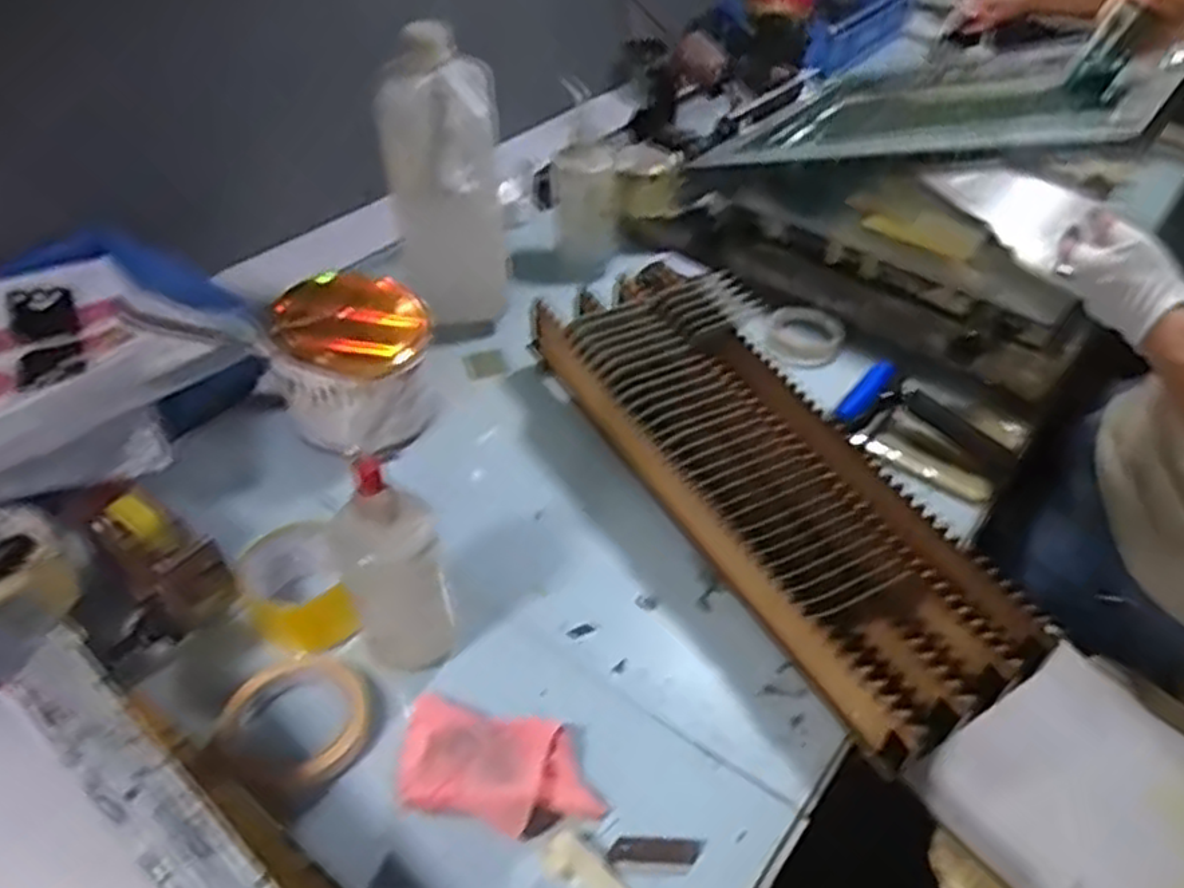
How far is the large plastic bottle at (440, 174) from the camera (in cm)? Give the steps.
Edges: (429, 19), (450, 331)
Actual size ≈ 33.2 cm
Apparent size = sqrt((450 - 429)^2 + (331 - 19)^2) = 313 px
Focal length ≈ 880 px
Distance from the camera = focal length * actual size / apparent size = 880 * 33.2 / 313 = 93.3 cm
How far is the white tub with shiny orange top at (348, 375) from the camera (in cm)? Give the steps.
Edges: (348, 271), (348, 459)
Actual size ≈ 18.5 cm
Apparent size = 459 - 271 = 188 px
Distance from the camera = focal length * actual size / apparent size = 880 * 18.5 / 188 = 86.6 cm
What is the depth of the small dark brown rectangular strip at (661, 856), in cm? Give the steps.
Edges: (606, 851), (699, 857)
Actual size ≈ 6.4 cm
Apparent size = sqrt((699 - 606)^2 + (857 - 851)^2) = 93 px
Distance from the camera = focal length * actual size / apparent size = 880 * 6.4 / 93 = 60.6 cm
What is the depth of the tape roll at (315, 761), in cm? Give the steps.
Edges: (214, 724), (376, 724)
Actual size ≈ 11.9 cm
Apparent size = 376 - 214 = 162 px
Distance from the camera = focal length * actual size / apparent size = 880 * 11.9 / 162 = 64.6 cm
